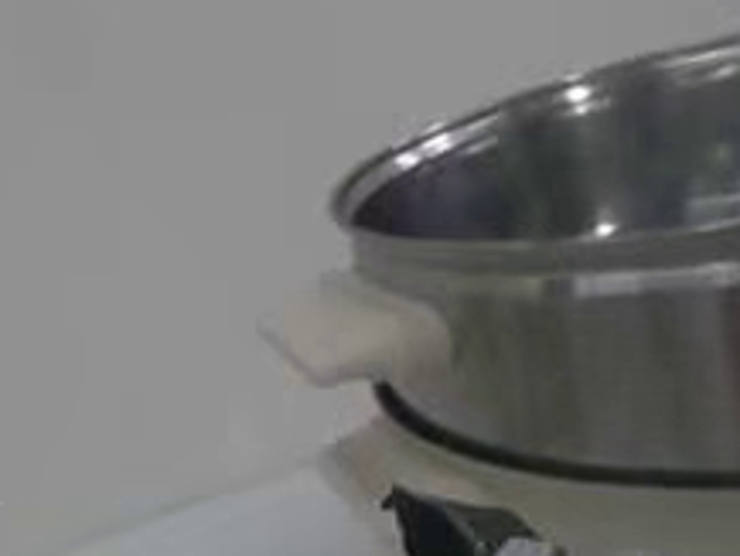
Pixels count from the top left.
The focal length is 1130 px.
[request] Hey, which is nearer the camera, the surface at 622,448 or the surface at 172,492?
[reply] the surface at 622,448
[request] Hey, which is nearer the camera, the surface at 363,179 or the surface at 49,349?
[reply] the surface at 363,179
[request] Hey, which is nearer the camera, the surface at 618,158 or the surface at 666,363?
[reply] the surface at 666,363
